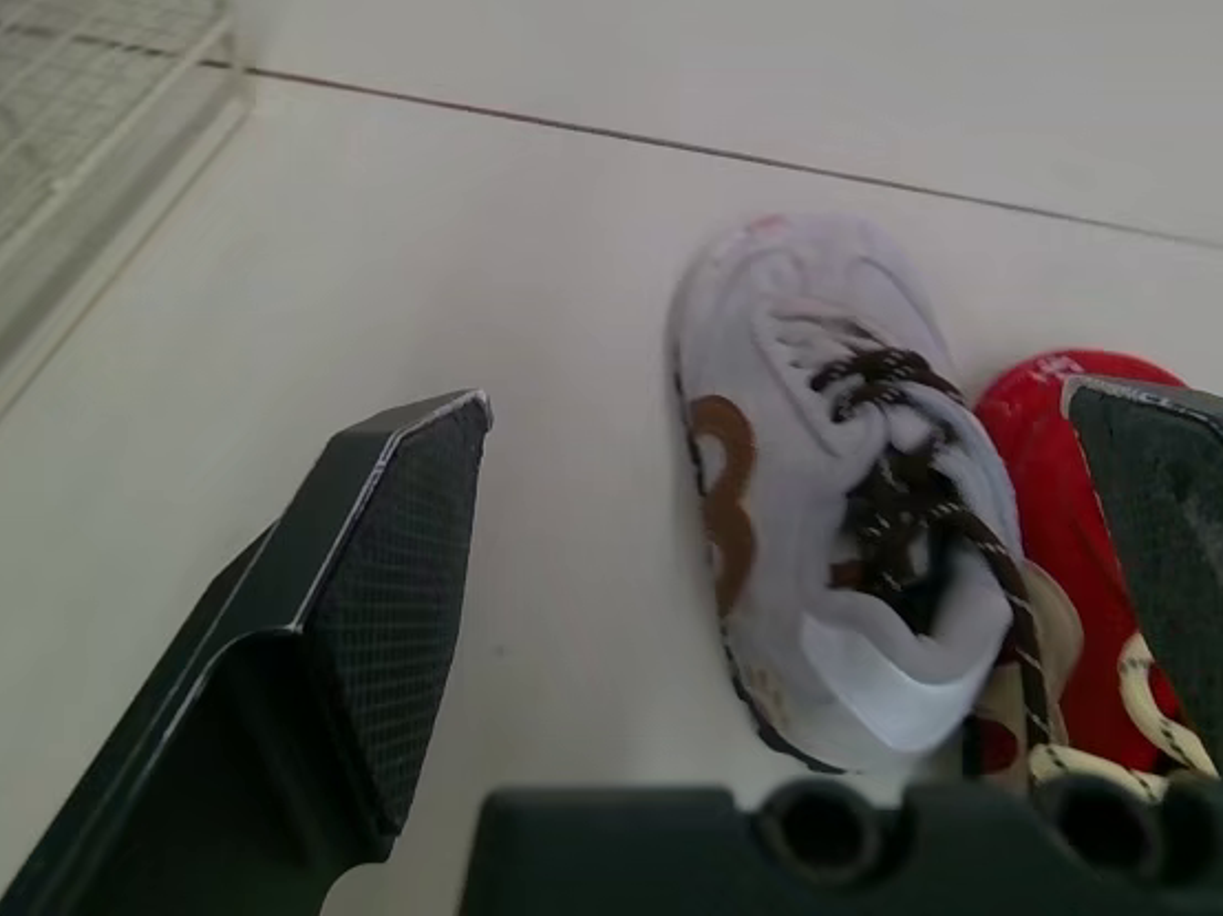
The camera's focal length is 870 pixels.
Question: Jaw opening for the white sneaker?
Answer: The physical width of the white sneaker comes out to 0.065 metres.

Question: Give me the depth of the white sneaker.
Answer: The picture puts the white sneaker at a depth of 0.178 metres.

